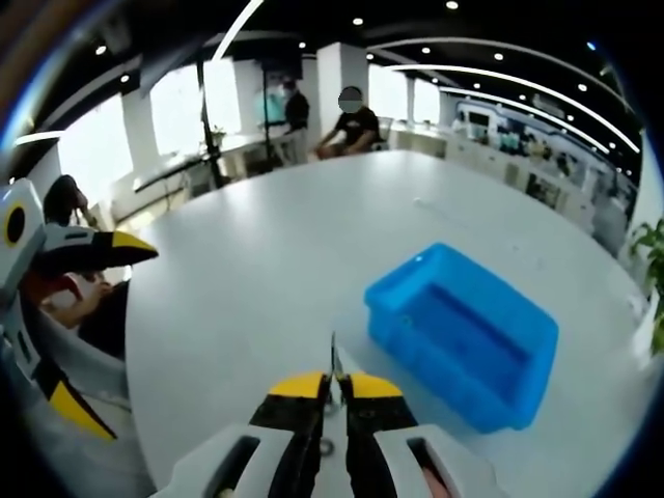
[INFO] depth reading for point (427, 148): 287.3 cm
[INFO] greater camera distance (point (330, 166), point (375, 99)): point (375, 99)
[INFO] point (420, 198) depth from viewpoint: 46.3 cm
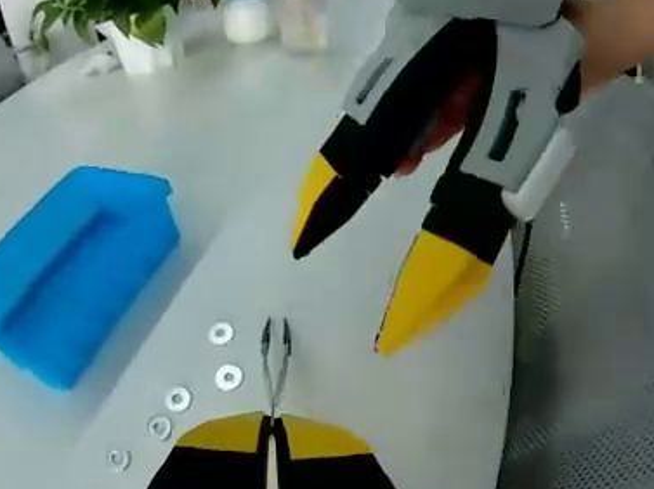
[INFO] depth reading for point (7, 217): 31.0 cm
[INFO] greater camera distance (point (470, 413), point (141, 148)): point (141, 148)
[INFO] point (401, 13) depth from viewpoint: 14.2 cm
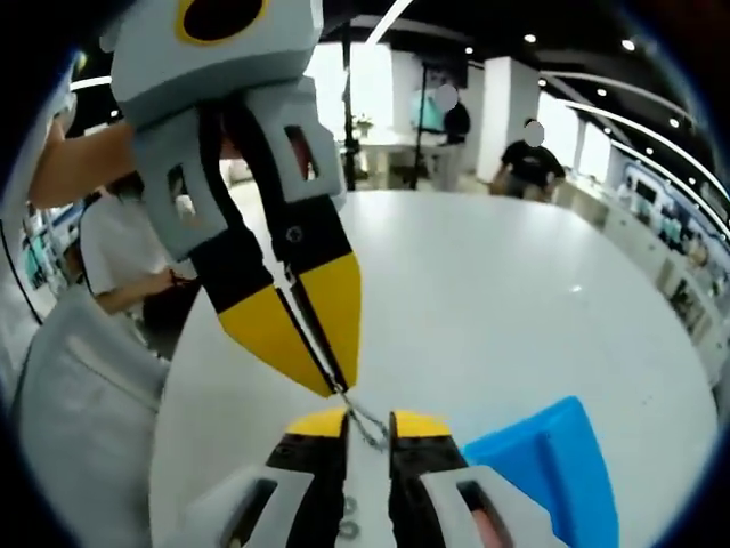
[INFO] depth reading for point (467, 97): 272.1 cm
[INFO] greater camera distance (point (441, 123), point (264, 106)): point (441, 123)
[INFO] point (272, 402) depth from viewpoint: 18.8 cm
